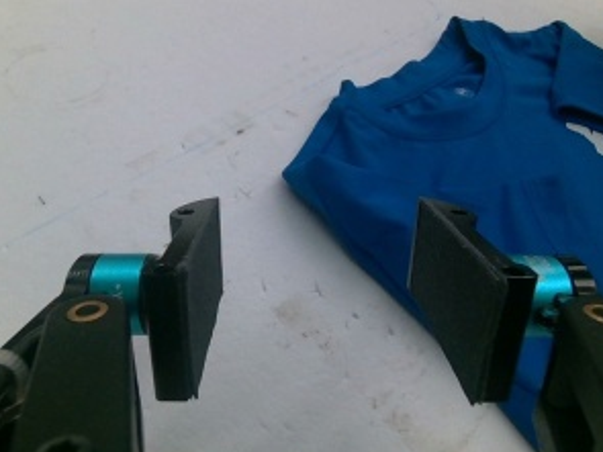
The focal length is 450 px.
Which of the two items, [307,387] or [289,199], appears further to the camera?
[289,199]

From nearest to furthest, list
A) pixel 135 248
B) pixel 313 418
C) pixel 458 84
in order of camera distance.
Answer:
pixel 313 418 < pixel 135 248 < pixel 458 84

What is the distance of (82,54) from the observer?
9.47 inches

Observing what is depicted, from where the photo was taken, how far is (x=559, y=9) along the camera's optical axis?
0.397 meters

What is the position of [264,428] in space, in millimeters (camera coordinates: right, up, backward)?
(-12, -63, -137)

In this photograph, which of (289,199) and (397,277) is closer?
(397,277)

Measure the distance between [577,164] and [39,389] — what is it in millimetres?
274

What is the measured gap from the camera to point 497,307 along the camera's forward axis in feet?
0.257

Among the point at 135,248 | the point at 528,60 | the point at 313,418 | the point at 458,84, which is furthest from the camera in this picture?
the point at 528,60

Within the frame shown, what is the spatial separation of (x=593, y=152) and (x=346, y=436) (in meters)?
0.222

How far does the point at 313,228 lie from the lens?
191 mm

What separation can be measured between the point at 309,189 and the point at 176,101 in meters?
0.098

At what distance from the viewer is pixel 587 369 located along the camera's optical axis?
0.208 ft

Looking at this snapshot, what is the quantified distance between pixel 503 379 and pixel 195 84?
0.211m

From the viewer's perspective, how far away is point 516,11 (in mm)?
379

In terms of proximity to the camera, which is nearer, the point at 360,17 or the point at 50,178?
the point at 50,178

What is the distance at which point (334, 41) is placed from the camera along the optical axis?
0.964 feet

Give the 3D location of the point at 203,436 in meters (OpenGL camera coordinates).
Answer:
(-0.030, -0.064, -0.132)

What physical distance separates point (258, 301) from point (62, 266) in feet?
0.241

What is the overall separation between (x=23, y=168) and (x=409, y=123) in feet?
0.612

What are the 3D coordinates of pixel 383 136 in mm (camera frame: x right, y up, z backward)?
(41, 46, -230)

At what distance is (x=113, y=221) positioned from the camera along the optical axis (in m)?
0.175

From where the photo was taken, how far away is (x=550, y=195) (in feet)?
0.744
